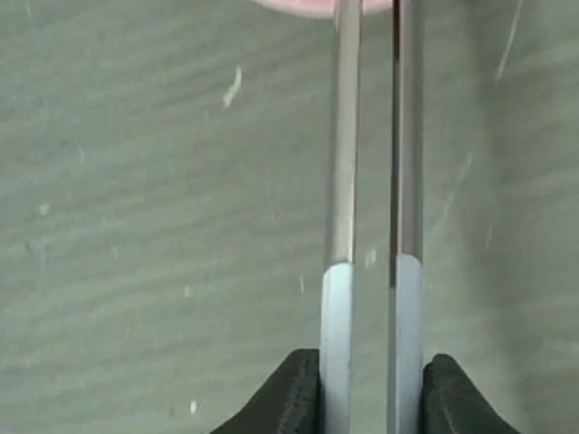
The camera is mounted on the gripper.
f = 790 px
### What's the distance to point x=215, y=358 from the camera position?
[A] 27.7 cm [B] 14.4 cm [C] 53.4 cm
A

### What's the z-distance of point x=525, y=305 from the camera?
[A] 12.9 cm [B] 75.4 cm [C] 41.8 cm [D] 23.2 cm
D

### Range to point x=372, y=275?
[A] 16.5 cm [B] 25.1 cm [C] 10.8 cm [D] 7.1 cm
B

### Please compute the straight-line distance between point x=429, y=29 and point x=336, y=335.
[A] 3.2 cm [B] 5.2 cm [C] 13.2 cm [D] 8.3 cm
C

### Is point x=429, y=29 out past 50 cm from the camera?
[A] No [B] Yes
A

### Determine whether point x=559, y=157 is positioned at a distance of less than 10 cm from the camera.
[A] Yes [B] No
B

